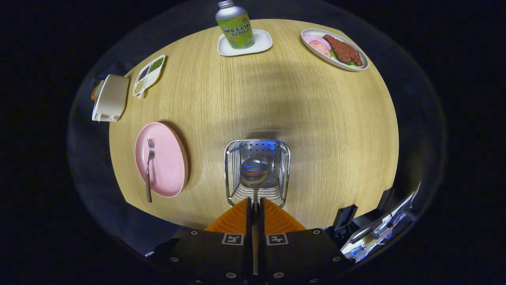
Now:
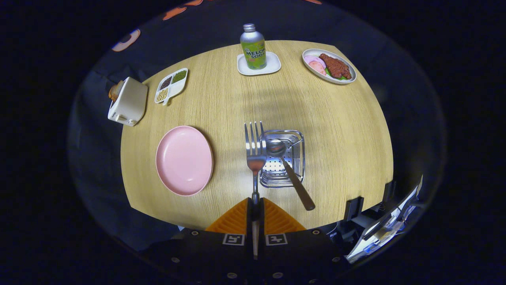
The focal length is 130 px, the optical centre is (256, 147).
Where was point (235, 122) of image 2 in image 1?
[210, 114]
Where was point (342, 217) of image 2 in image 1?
[331, 224]
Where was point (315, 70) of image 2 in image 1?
[317, 50]
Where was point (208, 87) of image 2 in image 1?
[184, 73]
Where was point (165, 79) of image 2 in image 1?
[144, 69]
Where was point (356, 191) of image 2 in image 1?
[351, 199]
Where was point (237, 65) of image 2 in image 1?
[218, 46]
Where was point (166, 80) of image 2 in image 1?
[144, 70]
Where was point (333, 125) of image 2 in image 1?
[335, 121]
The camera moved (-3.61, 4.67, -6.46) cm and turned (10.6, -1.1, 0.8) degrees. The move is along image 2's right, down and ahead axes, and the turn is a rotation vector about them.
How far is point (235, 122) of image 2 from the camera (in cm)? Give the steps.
Match in image 1: (210, 114)
Lens distortion: too large to triangulate
Depth ~ 32.8 cm
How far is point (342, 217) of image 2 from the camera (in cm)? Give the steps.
Match in image 1: (331, 224)
Lens distortion: too large to triangulate
Depth ~ 26.5 cm
